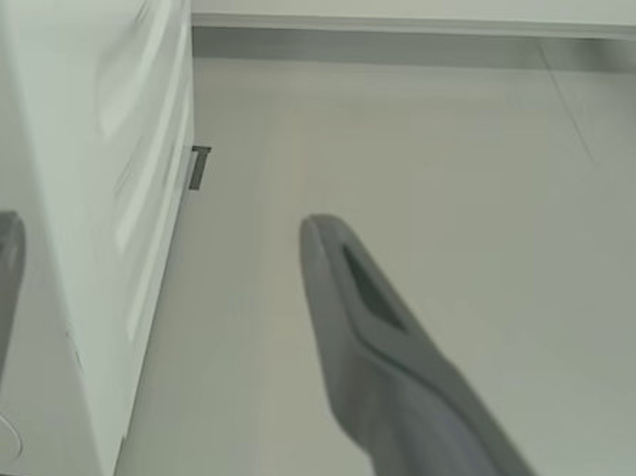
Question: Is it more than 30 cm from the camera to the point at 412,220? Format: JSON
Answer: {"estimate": true}

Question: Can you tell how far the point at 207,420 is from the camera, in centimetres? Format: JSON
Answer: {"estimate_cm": 55.2}

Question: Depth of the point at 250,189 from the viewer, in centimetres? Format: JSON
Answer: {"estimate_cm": 75.9}

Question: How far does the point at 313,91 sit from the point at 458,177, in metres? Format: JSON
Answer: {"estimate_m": 0.221}

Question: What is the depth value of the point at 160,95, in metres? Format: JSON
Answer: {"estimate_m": 0.533}

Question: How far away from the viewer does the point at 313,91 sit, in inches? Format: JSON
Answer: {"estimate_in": 36.1}

